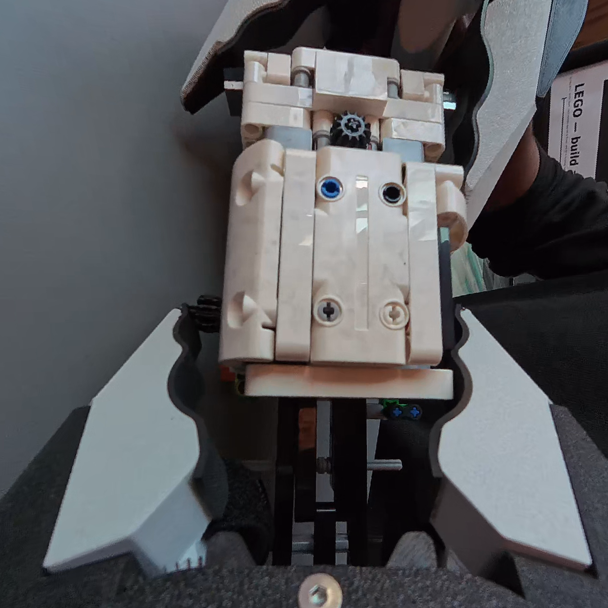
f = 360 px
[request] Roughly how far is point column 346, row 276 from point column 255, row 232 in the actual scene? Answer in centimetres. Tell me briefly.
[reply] The Euclidean distance from point column 346, row 276 to point column 255, row 232 measures 2.5 cm.
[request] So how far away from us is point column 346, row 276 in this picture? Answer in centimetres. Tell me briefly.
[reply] In this image, the depth of point column 346, row 276 is roughly 8.9 cm.
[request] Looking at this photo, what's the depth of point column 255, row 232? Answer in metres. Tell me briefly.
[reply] Looking through the camera, point column 255, row 232 is about 0.092 m away.
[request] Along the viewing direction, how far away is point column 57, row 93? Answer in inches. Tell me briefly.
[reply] Seen from the camera, point column 57, row 93 lies at a depth of 4.9 in.
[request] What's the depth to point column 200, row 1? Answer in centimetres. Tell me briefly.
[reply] The distance between the lens and point column 200, row 1 is 17.9 cm.
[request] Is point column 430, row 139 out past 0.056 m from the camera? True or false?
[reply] True
